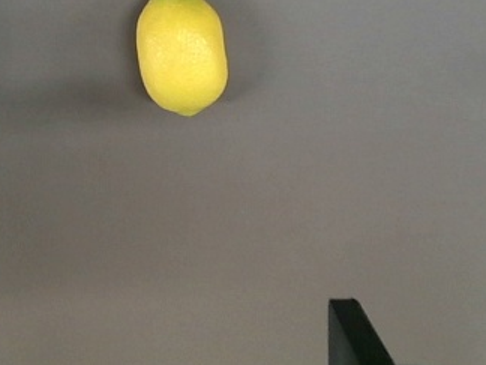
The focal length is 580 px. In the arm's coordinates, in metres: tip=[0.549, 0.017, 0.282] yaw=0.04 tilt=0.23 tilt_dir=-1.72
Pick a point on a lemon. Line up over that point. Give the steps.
Lemon: at (182, 53)
Where the gripper would land: (191, 73)
Gap right in the image ≈ -0.005 m
Gap up in the image ≈ 0.013 m
Image right, in the arm's axes = (cos(yaw), sin(yaw)) = (cos(0.04), sin(0.04)) = (0.999, 0.040)
Image up, in the arm's axes = (-sin(yaw), cos(yaw)) = (-0.040, 0.999)
Move = gap right × image right + gap up × image up = -0.005 × (0.999, 0.040) + 0.013 × (-0.040, 0.999) = (-0.006, 0.013) m
Target = tip + move = (0.549, 0.017) + (-0.006, 0.013) = (0.543, 0.030) m
Length of the move = √((-0.006)² + 0.013²) = 0.014 m
Already lined up (within 0.02 m)? 0.014 < 0.02, so yes
